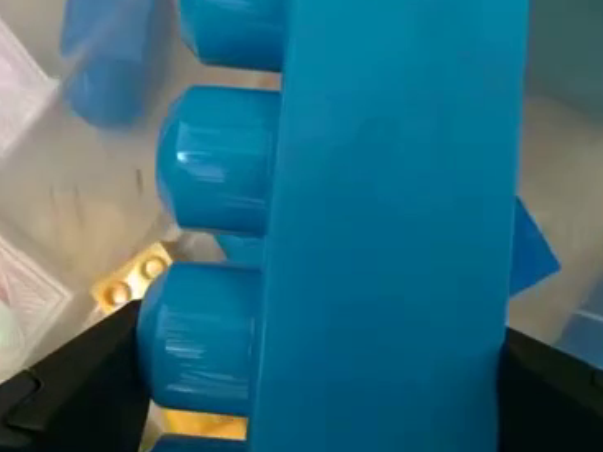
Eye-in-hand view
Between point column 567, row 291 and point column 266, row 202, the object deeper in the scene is point column 567, row 291.
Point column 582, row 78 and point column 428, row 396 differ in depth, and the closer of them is point column 428, row 396.
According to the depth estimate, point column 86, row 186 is 0.211 metres from the camera.
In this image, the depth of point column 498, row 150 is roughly 0.086 metres.
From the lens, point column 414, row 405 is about 0.082 metres away.
